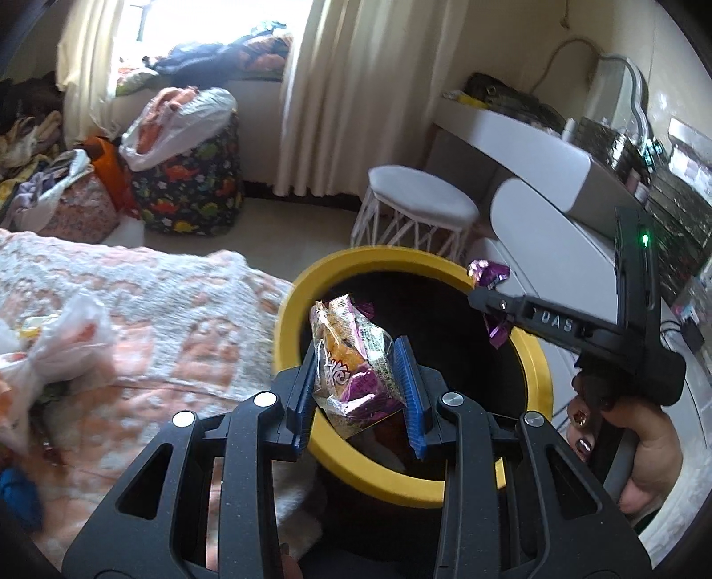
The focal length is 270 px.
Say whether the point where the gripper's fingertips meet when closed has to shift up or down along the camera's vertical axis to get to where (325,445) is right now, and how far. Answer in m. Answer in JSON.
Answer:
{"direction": "down", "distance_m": 0.060}

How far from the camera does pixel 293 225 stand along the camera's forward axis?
4.066 feet

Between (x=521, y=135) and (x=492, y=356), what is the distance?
23.52 inches

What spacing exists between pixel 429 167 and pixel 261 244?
34.34 inches

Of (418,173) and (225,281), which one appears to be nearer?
(225,281)

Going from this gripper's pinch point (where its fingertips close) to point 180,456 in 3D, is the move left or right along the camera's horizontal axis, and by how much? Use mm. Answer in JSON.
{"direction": "left", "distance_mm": 43}

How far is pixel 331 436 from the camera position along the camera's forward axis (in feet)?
0.477

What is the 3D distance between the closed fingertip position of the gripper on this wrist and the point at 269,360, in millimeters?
97

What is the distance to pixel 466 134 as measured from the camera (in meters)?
0.827

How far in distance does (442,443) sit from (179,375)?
0.191m

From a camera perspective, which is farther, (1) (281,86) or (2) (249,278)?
(1) (281,86)

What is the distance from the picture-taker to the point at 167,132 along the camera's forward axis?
26.77 inches

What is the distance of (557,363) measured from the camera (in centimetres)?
40.3

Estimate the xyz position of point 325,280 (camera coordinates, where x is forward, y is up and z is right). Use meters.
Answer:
(0.258, 0.002, -0.029)

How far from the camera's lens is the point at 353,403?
9.1 cm

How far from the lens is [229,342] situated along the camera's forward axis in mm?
205

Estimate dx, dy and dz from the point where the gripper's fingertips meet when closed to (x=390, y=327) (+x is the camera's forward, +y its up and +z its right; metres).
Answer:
(0.205, -0.019, 0.042)

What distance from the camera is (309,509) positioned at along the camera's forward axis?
15.4 centimetres

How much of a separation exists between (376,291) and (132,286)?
27.0cm

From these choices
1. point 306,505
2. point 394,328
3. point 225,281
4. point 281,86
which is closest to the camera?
point 306,505

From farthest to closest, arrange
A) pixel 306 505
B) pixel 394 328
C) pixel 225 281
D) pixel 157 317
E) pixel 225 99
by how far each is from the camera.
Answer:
pixel 225 99 → pixel 394 328 → pixel 225 281 → pixel 157 317 → pixel 306 505

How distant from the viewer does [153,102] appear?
26.34 inches

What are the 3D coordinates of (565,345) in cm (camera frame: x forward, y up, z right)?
(11.7, -3.5, 11.7)

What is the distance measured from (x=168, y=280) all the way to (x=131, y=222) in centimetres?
125.5

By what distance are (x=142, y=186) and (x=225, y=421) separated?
115.4 cm

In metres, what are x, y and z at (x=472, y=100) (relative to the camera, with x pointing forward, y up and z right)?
(0.877, 0.758, 0.482)

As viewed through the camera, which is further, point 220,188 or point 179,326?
point 220,188
